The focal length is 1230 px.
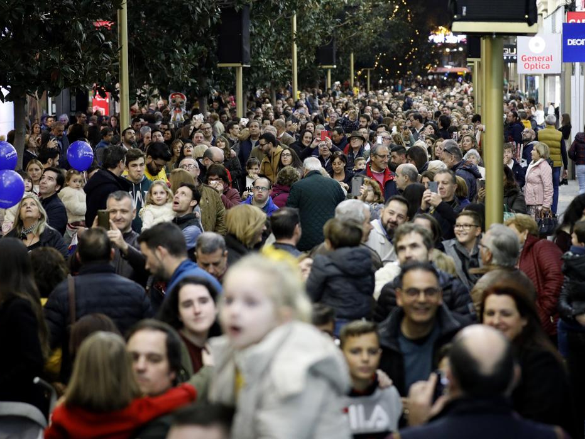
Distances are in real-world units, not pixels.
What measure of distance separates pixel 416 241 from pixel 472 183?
6936 millimetres

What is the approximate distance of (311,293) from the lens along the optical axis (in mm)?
7339

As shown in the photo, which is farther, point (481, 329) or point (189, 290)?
point (189, 290)

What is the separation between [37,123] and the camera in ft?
79.0

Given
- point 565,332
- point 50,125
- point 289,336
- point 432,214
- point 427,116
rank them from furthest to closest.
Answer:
point 427,116 → point 50,125 → point 432,214 → point 565,332 → point 289,336

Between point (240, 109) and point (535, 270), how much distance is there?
21452 millimetres

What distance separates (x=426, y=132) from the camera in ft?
73.9

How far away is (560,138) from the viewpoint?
22348 millimetres

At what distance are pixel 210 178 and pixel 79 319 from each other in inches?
272

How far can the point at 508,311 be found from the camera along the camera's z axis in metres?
5.45

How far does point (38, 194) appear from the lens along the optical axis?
45.1 feet

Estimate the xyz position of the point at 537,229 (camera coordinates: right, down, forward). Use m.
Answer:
(1.80, 0.07, 9.00)

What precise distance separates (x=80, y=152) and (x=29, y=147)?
4.91 meters

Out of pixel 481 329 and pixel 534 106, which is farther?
pixel 534 106

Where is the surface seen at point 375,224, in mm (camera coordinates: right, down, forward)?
(666, 38, 9874)

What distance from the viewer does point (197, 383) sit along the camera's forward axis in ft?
17.2

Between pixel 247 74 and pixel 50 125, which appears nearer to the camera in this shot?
pixel 50 125

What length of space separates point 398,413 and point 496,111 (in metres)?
3.37

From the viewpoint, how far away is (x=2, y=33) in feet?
55.2

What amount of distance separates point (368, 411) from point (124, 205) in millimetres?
4201

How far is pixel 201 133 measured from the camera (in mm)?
20120

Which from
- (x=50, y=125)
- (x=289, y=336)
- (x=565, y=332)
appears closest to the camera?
(x=289, y=336)

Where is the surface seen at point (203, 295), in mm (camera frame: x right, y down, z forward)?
(-441, 377, 6090)
